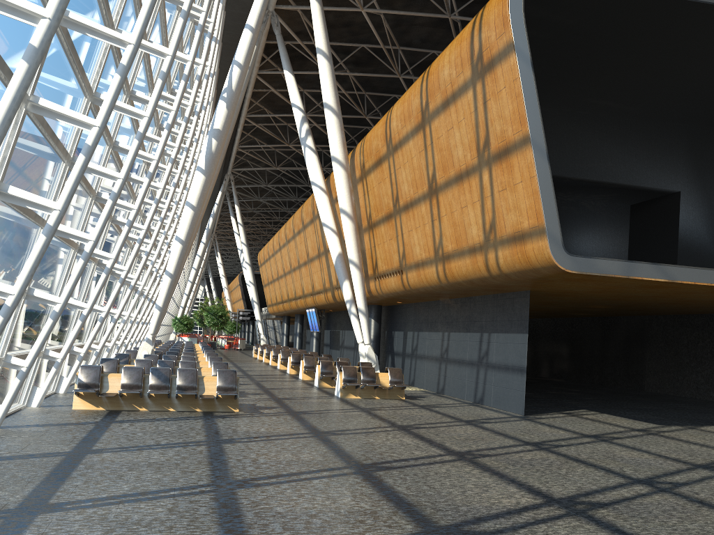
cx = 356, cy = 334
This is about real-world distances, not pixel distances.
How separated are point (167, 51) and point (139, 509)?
788 cm

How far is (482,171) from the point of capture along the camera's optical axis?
12444 millimetres

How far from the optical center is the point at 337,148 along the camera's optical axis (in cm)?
1997

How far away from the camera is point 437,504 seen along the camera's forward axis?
21.2 ft

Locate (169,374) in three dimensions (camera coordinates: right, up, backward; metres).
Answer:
(-3.91, -0.84, -12.78)

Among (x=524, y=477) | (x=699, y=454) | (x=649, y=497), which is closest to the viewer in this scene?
(x=649, y=497)

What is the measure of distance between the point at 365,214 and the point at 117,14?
440 inches

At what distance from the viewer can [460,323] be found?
729 inches

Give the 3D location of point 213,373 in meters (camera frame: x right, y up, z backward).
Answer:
(-3.71, -1.02, -15.85)

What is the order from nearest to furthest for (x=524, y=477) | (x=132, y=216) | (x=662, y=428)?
1. (x=524, y=477)
2. (x=132, y=216)
3. (x=662, y=428)

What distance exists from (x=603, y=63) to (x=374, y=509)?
1277cm

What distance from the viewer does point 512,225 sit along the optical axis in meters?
11.8

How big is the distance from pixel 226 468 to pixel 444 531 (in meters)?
3.20

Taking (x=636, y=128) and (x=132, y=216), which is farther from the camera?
(x=636, y=128)

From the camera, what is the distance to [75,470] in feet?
23.6

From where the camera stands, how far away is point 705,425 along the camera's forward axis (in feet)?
48.3

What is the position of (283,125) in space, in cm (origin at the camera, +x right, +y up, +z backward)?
(-553, 1570, -4625)

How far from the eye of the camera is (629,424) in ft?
46.3

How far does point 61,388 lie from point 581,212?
1643cm

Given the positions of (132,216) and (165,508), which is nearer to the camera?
(165,508)

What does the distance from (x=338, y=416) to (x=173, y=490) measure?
667 cm

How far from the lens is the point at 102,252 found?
12.5 meters

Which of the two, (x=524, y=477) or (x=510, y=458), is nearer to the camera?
(x=524, y=477)
